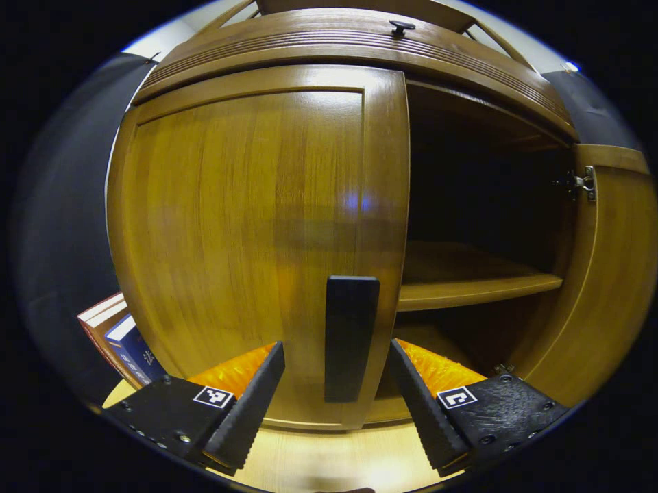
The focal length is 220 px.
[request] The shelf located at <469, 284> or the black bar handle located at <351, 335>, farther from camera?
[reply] the shelf
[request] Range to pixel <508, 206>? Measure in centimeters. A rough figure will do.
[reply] approximately 27cm
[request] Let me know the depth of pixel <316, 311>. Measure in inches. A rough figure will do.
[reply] approximately 6in
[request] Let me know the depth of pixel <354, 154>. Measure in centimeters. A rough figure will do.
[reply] approximately 13cm
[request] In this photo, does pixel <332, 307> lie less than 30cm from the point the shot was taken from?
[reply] yes
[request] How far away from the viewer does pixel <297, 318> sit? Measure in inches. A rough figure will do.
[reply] approximately 6in
